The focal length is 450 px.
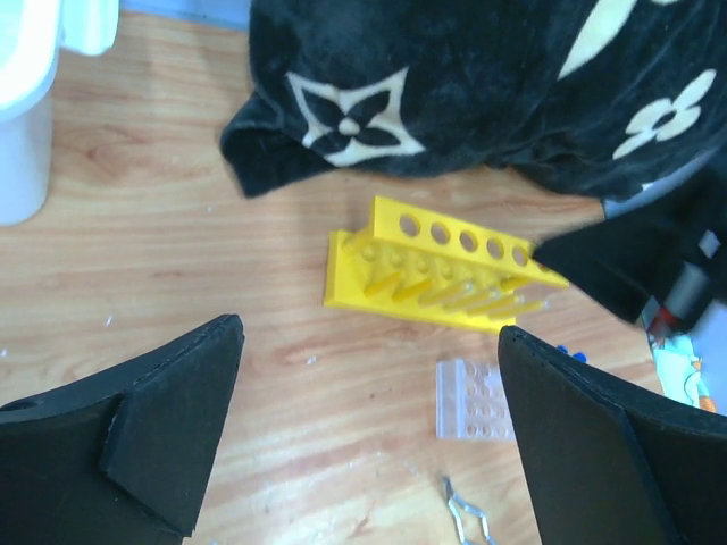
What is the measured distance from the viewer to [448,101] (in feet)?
1.245

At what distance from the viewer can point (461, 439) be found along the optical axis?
45.2 cm

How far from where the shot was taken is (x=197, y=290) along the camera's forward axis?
37.2 centimetres

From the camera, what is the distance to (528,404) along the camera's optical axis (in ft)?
0.395

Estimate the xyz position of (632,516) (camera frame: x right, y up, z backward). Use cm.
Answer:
(4.4, -4.0, -7.3)

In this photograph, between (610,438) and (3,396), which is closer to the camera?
(610,438)

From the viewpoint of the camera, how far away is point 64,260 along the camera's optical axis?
332 mm

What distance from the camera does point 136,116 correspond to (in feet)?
1.274

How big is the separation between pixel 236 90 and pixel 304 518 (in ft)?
1.320

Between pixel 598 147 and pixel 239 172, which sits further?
pixel 598 147

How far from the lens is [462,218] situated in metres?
0.542

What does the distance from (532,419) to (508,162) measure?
0.432 meters

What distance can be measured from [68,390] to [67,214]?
32.1cm

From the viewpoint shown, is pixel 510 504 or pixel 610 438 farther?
pixel 510 504

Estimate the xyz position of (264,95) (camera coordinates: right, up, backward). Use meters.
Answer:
(-0.097, 0.164, -0.401)

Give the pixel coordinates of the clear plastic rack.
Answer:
(475, 400)

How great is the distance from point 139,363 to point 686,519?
4.16 inches

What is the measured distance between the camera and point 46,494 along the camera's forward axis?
0.063 m
